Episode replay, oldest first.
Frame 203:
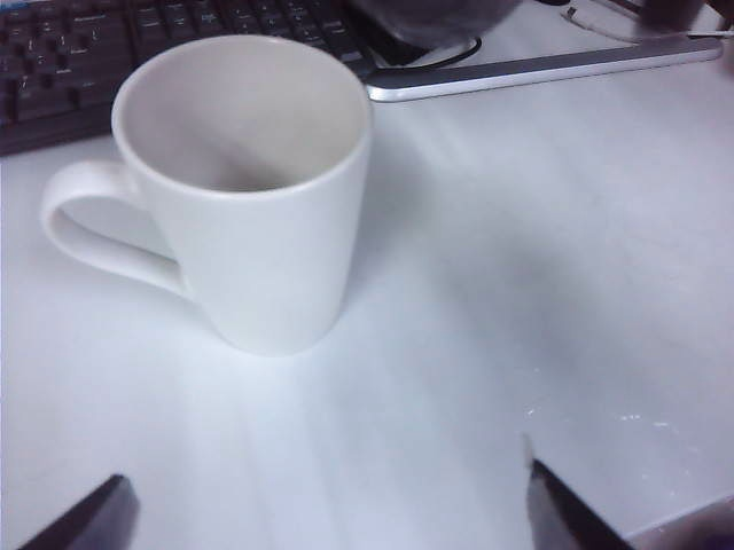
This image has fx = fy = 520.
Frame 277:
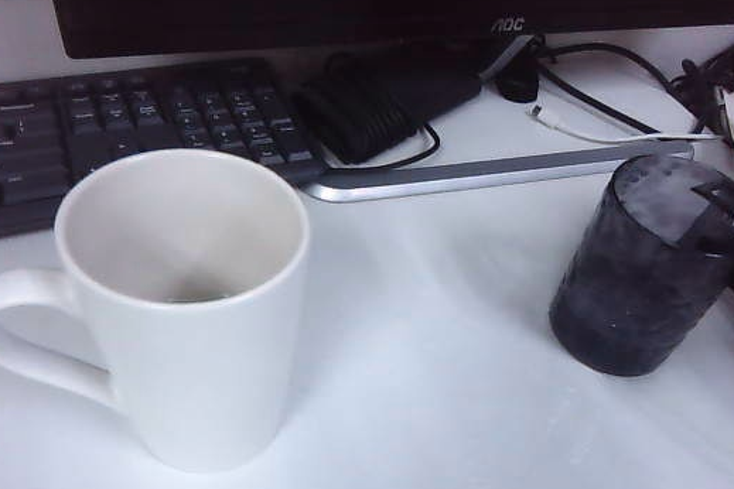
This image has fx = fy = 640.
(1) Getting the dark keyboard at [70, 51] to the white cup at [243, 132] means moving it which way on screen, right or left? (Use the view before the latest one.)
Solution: Right.
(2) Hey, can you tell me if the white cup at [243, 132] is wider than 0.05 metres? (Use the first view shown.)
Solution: Yes.
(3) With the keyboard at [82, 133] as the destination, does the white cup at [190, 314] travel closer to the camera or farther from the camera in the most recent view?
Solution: Farther.
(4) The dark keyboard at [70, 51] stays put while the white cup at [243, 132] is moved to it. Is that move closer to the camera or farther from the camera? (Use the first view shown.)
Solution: Farther.
